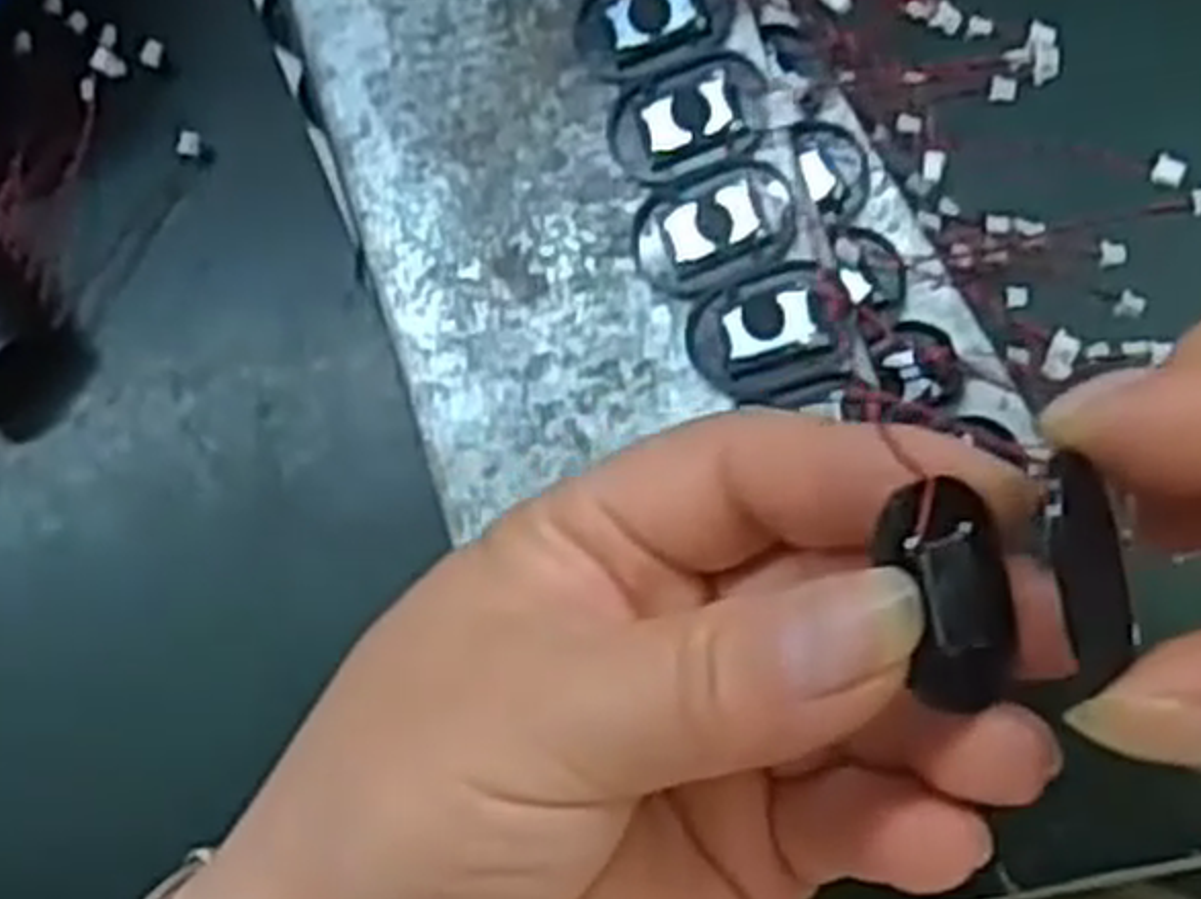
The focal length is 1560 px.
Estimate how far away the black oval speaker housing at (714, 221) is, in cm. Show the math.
Opposite edges: (637, 261), (793, 198)
True size ≈ 2.9 cm
Size in pixels = √((793 − 637)² + (261 − 198)²) = 168 px
Depth = focal length × true size / size in pixels = 1560 × 2.9 / 168 = 26.9 cm
